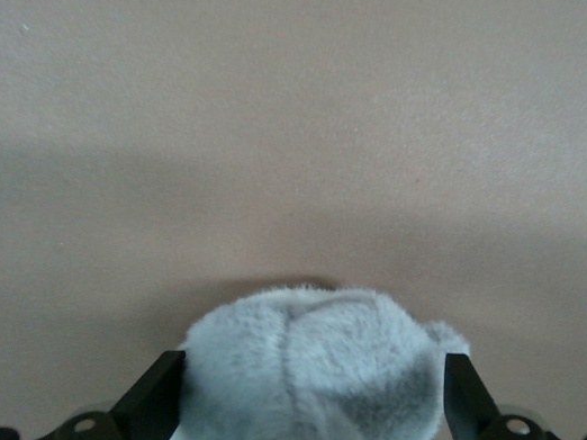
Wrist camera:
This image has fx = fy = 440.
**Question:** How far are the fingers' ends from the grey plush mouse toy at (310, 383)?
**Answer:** 42mm

